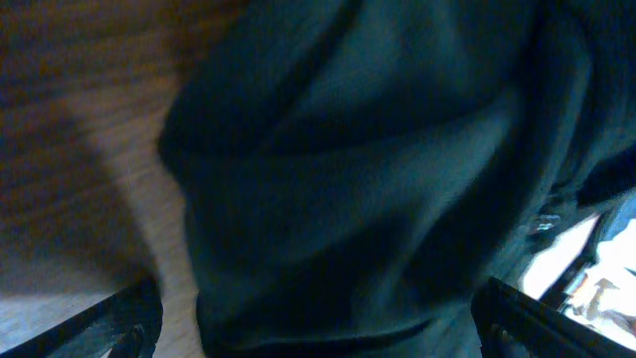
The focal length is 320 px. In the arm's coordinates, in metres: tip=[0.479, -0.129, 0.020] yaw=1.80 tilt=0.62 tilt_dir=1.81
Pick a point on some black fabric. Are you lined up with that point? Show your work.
Black fabric: pixel (388, 125)
Where the gripper would land, going straight down: (298, 276)
Error right in the picture ≈ 0.031 m
Error up in the picture ≈ 0.044 m
Picture right, in the arm's axes = (cos(yaw), sin(yaw)) = (cos(1.80), sin(1.80)) = (-0.227, 0.974)
Picture up, in the arm's axes = (-sin(yaw), cos(yaw)) = (-0.974, -0.227)
Move = error right · picture right + error up · picture up = 0.031 · (-0.227, 0.974) + 0.044 · (-0.974, -0.227) = (-0.050, 0.020) m
Target = tip + move = (0.479, -0.129) + (-0.050, 0.020) = (0.429, -0.109) m
Distance to move = √((-0.050)² + 0.020²) = 0.054 m
Lined up (within 0.02 m)? 0.054 ≥ 0.02, so no
